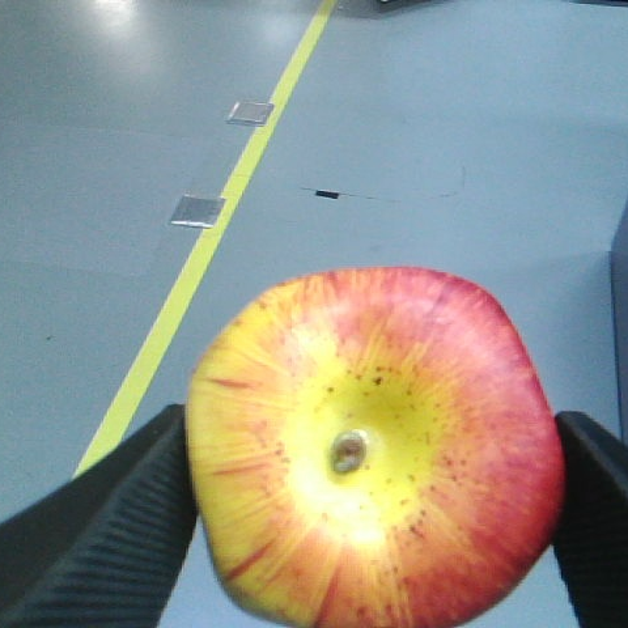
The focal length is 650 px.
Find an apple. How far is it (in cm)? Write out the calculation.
Location: (376, 458)
Edge pixels: (191, 458), (558, 439)
Size in the image = √((558 - 191)² + (458 - 439)²) = 367 px
True size ≈ 6.0 cm
Depth = focal length × true size / size in the image = 650 × 6.0 / 367 = 10.6 cm
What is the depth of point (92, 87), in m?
2.089
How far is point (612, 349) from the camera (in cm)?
136.7
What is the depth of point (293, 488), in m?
0.100
